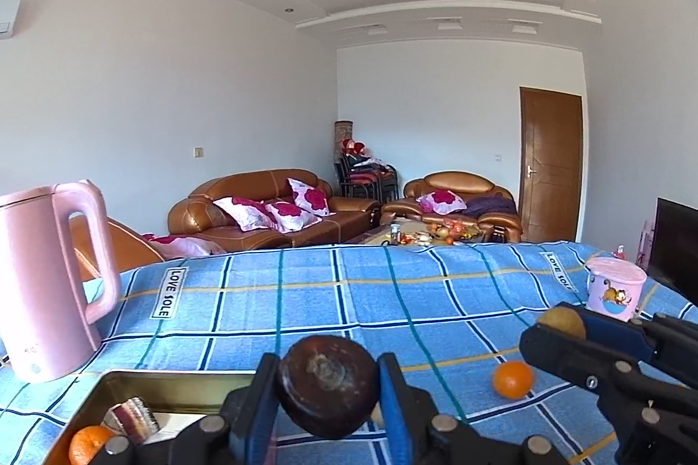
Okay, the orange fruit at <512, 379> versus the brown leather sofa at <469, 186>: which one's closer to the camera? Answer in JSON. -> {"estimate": "orange fruit"}
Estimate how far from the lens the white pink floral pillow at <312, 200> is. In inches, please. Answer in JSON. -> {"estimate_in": 122.2}
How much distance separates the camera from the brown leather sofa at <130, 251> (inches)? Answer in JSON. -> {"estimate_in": 38.8}
